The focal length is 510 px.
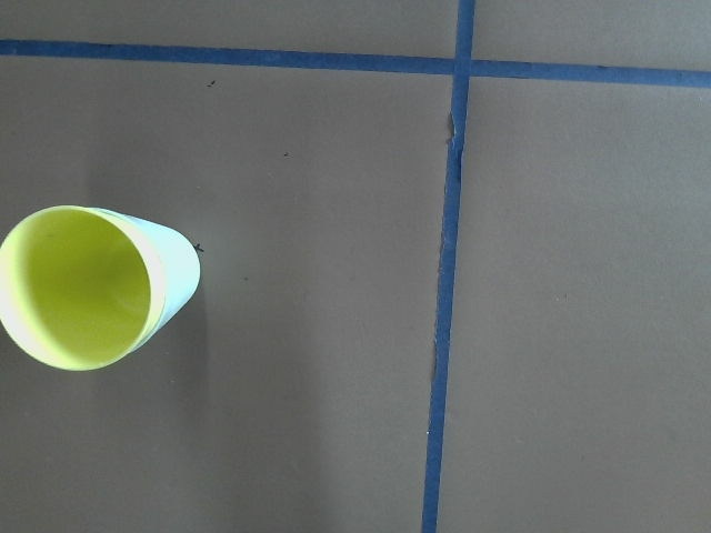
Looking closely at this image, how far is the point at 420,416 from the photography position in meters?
0.35

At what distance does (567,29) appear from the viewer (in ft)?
1.06

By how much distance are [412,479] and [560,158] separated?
236mm

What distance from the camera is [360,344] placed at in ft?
1.13

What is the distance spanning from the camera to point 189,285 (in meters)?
0.31

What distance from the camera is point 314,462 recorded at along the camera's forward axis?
1.155 ft

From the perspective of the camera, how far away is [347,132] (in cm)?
33.0

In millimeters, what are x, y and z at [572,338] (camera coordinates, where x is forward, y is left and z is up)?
(342, -143, -49)

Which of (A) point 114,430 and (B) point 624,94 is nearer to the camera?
(B) point 624,94

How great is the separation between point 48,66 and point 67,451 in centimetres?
25.8

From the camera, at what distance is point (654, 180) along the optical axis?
0.33 m

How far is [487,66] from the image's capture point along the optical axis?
0.33 metres

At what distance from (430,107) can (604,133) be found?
0.11 metres

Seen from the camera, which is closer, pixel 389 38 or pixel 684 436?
pixel 389 38

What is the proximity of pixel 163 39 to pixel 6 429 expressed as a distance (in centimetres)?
28.4

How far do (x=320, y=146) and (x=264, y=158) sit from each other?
0.121 ft

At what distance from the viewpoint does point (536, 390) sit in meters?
0.34

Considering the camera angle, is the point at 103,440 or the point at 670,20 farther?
the point at 103,440

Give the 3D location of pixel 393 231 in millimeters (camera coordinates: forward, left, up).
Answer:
(336, -24, 22)

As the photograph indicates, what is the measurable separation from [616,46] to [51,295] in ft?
1.20

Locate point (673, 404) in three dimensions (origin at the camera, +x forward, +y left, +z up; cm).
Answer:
(34.5, -21.4, -9.4)
